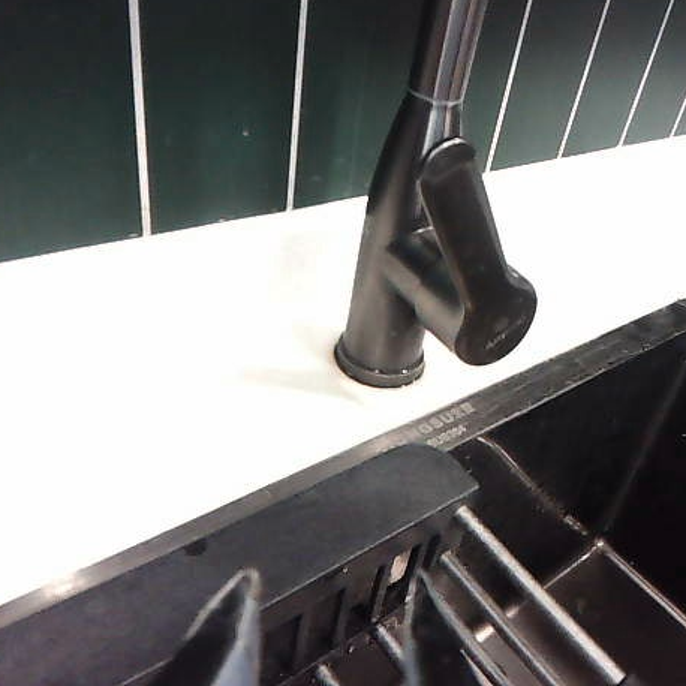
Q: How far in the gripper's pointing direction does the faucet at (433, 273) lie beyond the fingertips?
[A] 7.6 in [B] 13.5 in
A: A
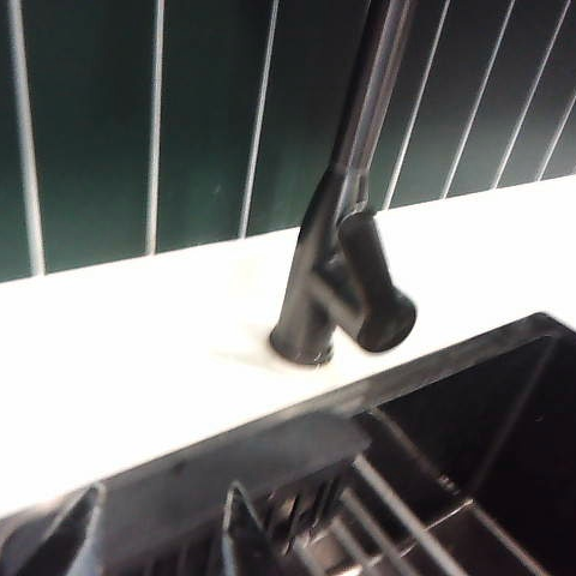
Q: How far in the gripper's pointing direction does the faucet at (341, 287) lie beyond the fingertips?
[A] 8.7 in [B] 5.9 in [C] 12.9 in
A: A
